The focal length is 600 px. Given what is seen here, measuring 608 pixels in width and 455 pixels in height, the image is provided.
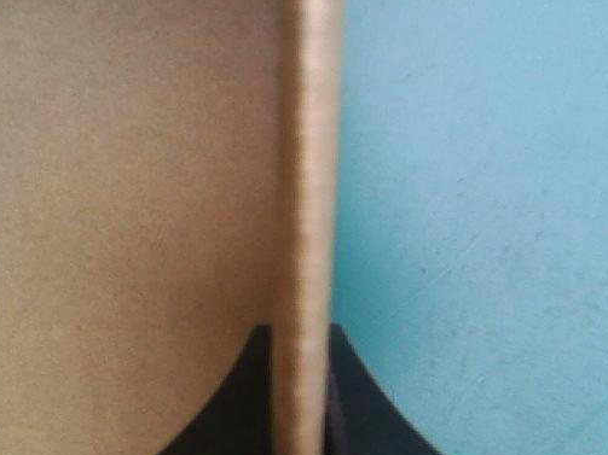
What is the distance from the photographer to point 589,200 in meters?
0.237

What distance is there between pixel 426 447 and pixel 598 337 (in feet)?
0.623

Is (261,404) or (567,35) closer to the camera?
(261,404)

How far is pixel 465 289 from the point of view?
24.2cm

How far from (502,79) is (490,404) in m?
0.130

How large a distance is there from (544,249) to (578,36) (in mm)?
83

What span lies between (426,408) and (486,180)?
95 millimetres

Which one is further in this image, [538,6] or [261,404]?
[538,6]

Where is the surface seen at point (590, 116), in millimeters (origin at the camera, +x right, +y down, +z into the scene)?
(111, -43, 234)

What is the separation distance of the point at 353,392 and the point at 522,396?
0.176 m

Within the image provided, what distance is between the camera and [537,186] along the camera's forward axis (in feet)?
0.779

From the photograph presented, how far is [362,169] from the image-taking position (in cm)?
24.1

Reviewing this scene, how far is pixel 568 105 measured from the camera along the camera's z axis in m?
0.234

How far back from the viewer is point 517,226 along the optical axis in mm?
239

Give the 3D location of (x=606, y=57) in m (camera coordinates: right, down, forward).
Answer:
(0.116, -0.065, 0.232)

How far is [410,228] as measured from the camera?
24.2cm

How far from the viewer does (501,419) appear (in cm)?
24.5

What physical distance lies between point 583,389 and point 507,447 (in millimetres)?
38

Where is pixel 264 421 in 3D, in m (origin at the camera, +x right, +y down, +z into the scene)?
(-0.006, 0.027, 0.084)

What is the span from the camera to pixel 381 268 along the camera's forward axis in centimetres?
24.4
